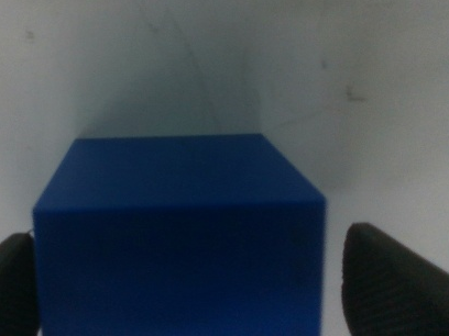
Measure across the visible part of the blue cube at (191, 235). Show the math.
Physical size ≈ 5.8 cm
Edges: (35, 235), (322, 235)
Size in pixels = 322 - 35 = 287 px
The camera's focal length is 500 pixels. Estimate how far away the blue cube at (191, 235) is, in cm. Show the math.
Distance = focal length × physical size / size in pixels = 500 × 5.8 / 287 = 10.1 cm
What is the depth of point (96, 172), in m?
0.115
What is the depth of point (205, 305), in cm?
10.2
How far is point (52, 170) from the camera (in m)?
0.139
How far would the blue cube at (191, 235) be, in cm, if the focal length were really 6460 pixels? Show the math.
Distance = focal length × physical size / size in pixels = 6460 × 5.8 / 287 = 130.6 cm
